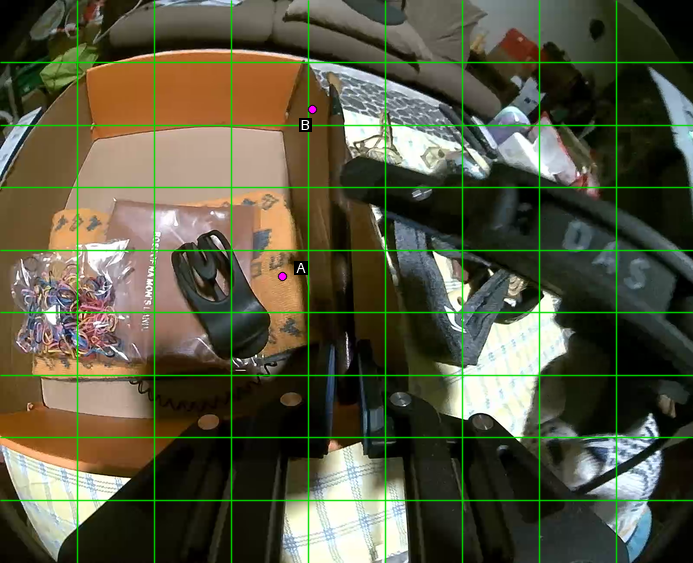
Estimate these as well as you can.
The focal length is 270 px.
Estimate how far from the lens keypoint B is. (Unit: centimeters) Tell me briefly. Keypoint B has a depth from the camera of 18.7 cm.
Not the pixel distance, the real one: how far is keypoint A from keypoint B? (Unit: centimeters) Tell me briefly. Keypoint B lies at a distance from keypoint A of about 14.0 cm.
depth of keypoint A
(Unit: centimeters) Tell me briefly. Relative to the camera, keypoint A sits at a depth of 17.1 cm.
